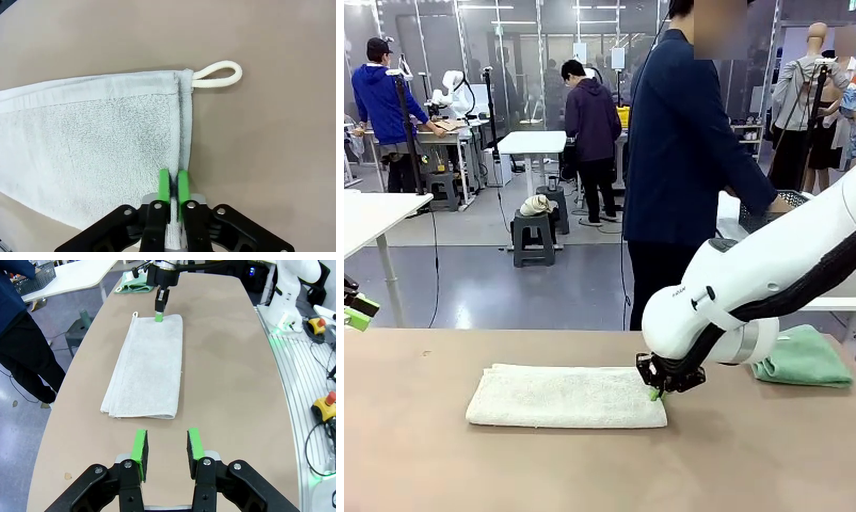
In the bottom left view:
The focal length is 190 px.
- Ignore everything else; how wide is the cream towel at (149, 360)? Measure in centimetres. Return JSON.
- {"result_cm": 17.5}
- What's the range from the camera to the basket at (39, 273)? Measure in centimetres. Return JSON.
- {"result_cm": 88.6}
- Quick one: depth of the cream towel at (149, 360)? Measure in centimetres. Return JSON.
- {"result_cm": 50.3}
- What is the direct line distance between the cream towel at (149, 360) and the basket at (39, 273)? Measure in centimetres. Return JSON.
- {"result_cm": 113.3}
